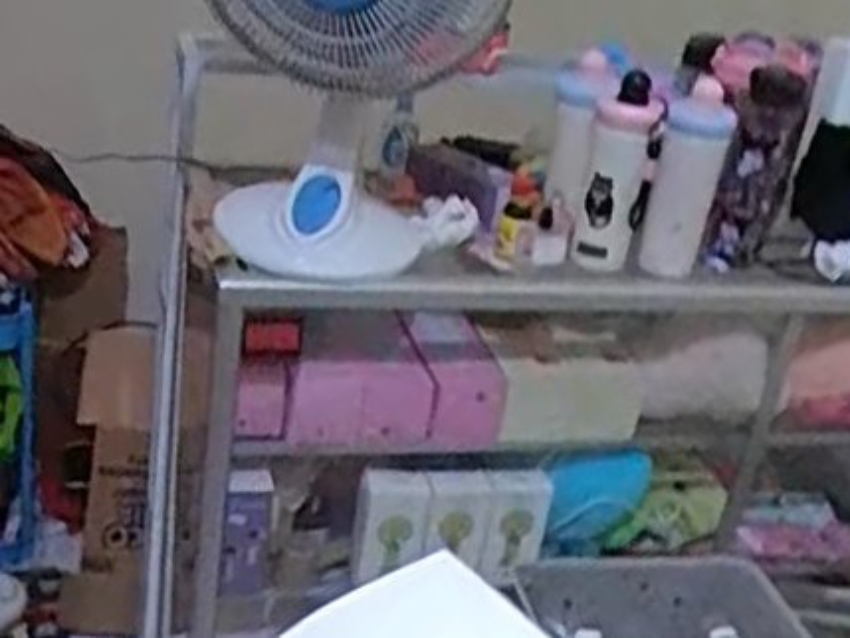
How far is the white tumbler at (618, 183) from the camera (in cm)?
142.1
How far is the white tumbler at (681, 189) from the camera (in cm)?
143.7
